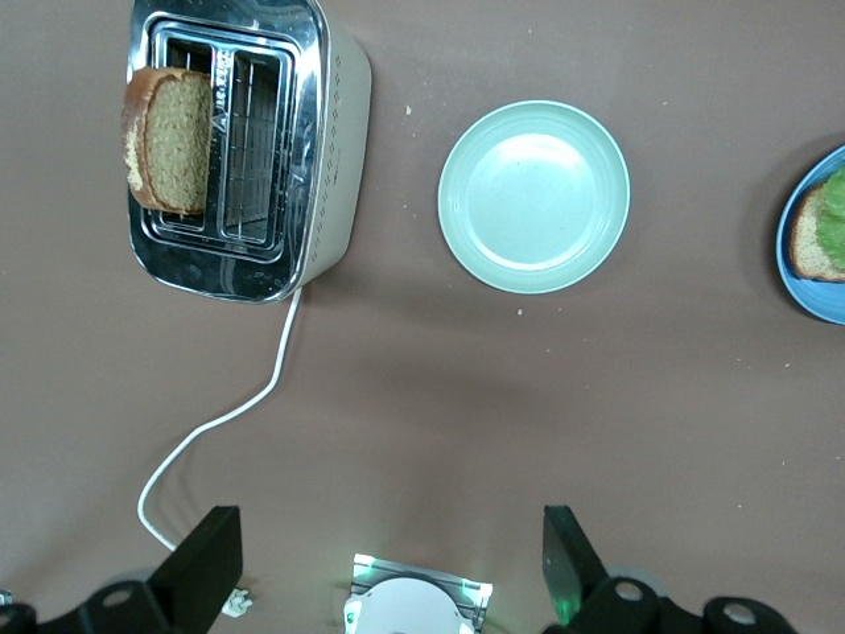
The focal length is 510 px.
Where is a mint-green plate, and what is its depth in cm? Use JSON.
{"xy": [535, 184], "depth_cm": 54.7}
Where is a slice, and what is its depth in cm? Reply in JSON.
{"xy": [165, 119], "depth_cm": 36.4}
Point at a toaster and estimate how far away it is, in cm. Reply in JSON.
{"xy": [288, 73], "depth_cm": 37.1}
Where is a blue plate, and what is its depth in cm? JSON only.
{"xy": [823, 297], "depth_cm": 54.9}
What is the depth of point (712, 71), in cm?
50.7
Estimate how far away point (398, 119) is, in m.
0.545
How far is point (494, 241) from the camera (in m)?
0.567
